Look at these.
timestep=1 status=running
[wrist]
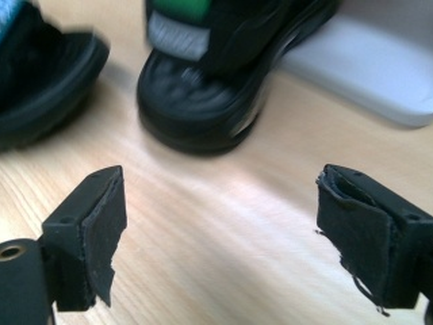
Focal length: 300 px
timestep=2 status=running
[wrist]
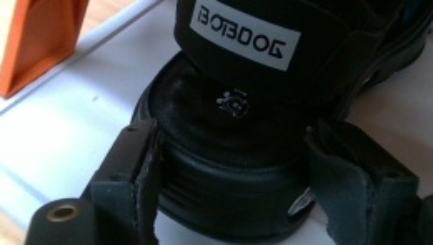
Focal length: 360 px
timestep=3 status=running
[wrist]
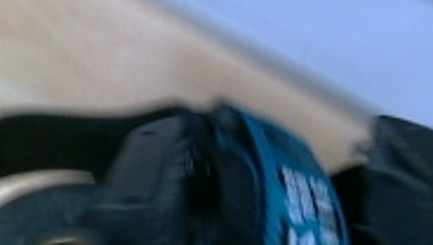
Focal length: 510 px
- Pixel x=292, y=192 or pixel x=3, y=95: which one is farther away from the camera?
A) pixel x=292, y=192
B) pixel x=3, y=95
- B
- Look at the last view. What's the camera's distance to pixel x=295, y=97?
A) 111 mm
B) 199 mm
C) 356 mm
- B
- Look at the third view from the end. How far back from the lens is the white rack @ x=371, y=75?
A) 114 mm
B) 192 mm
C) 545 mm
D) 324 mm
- B
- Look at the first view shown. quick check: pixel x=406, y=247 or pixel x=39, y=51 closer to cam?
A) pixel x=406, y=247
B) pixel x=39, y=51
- A
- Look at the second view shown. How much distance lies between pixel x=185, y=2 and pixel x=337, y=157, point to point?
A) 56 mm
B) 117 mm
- A
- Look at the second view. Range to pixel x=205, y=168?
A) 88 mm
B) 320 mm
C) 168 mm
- A
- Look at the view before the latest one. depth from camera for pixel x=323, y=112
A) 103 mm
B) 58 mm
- A
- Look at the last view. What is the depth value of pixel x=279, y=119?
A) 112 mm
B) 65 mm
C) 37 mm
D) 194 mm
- D
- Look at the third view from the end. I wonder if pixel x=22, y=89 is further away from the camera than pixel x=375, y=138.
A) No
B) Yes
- A
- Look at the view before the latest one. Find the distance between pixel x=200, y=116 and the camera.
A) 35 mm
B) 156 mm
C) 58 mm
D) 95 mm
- D
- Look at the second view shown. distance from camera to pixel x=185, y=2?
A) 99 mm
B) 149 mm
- A
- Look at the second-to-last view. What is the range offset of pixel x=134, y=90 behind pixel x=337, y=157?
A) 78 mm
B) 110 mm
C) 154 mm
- A
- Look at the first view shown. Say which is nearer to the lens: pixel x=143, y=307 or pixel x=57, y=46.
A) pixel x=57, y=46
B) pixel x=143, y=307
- B
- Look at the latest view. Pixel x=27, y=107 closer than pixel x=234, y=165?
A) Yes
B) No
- B
